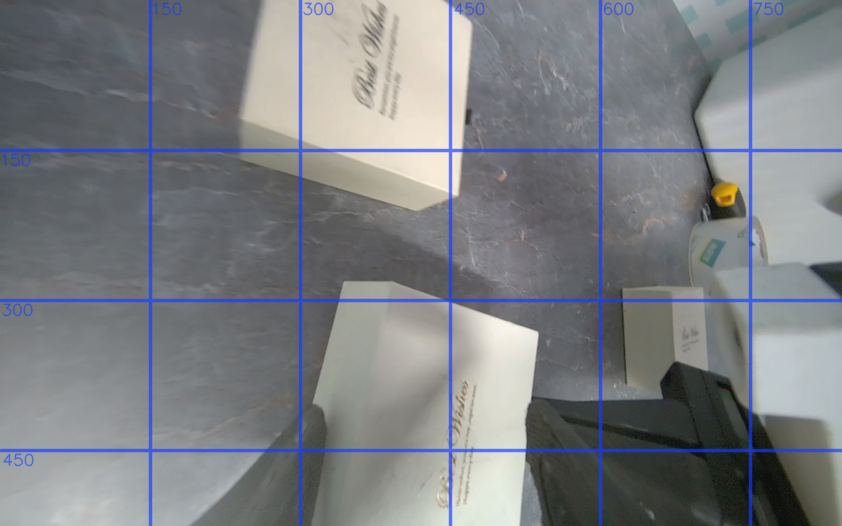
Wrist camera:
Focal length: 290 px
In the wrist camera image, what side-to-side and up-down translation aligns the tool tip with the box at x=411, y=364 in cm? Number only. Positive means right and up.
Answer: [-0.4, +1.4]
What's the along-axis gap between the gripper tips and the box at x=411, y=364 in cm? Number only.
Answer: 0.9
